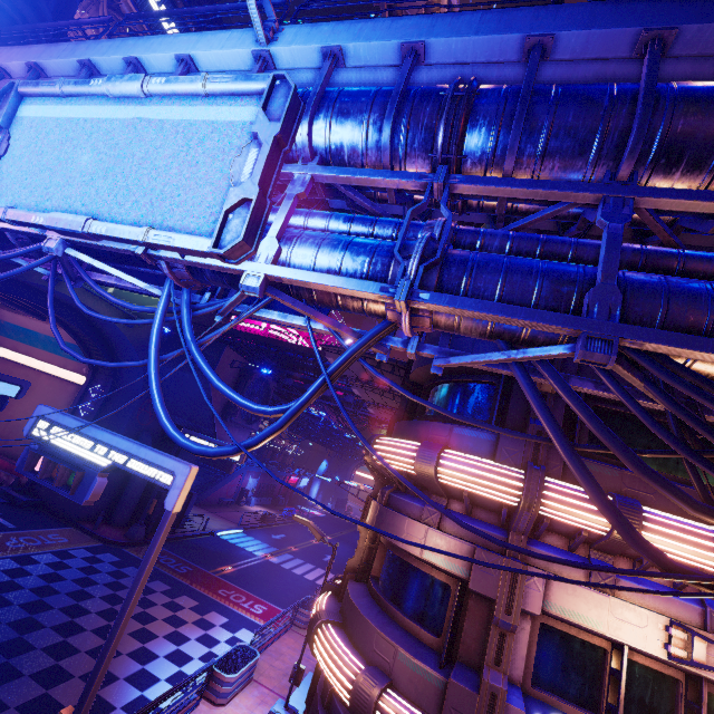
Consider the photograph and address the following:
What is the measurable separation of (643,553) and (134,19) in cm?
1486

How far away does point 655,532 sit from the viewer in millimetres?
6391

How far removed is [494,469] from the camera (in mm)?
7367

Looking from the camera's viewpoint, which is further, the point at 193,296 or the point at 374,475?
the point at 374,475

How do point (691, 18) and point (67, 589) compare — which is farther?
point (67, 589)

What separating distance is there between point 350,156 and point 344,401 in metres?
33.9

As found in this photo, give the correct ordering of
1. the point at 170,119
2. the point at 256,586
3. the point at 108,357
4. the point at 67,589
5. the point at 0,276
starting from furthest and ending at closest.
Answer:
the point at 108,357
the point at 256,586
the point at 67,589
the point at 0,276
the point at 170,119

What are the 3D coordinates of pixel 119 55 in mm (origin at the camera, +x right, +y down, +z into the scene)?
(-5370, -6835, 8086)

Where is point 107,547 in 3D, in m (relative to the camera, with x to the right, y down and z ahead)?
(-14.39, 10.98, 20.61)

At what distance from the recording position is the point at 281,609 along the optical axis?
803 inches

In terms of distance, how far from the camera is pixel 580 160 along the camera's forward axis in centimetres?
523

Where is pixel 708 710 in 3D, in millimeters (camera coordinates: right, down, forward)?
(6224, 6243, 6312)

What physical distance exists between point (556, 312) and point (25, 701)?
16.1m

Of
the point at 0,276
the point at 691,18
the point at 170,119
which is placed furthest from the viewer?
the point at 0,276

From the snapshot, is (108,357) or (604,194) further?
(108,357)

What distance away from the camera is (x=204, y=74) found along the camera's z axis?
19.7 feet

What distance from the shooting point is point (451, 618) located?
7062mm

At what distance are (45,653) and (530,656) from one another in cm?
1472

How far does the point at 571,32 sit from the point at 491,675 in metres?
10.5

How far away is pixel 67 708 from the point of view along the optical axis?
6828mm

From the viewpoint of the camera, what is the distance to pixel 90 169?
6594 millimetres

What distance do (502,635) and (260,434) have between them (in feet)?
19.1

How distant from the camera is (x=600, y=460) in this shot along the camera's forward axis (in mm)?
7910
